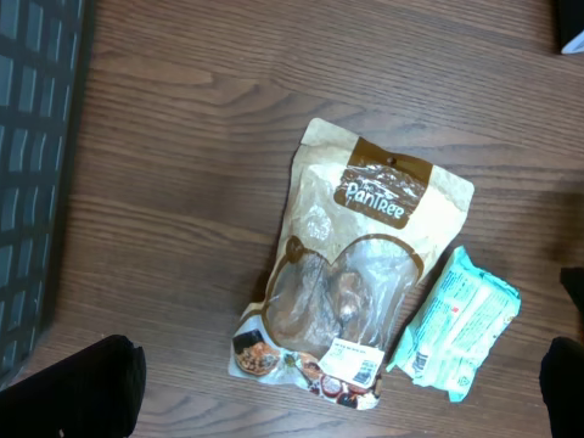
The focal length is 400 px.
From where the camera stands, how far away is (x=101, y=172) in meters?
0.35

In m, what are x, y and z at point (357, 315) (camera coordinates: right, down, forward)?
(0.055, 0.081, 0.326)

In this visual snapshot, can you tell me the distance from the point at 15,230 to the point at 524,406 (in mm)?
449

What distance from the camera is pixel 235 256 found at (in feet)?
1.16

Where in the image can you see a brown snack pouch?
[357, 274]

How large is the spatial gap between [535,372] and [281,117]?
0.34m

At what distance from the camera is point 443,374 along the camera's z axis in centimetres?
33.9

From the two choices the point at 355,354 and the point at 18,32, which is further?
the point at 355,354

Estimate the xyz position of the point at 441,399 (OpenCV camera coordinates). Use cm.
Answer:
(14.2, 17.3, 36.3)

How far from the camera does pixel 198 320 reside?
361 millimetres

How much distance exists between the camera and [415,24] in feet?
1.09

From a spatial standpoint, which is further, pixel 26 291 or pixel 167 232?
pixel 167 232

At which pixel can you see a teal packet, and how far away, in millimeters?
[459, 323], 328 millimeters

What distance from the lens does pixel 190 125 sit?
34.5 cm

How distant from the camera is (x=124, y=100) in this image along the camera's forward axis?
34.5 cm

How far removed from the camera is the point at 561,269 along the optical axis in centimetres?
33.0

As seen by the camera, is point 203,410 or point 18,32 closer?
point 18,32

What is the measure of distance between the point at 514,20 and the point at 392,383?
348 millimetres

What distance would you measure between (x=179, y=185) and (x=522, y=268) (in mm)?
320
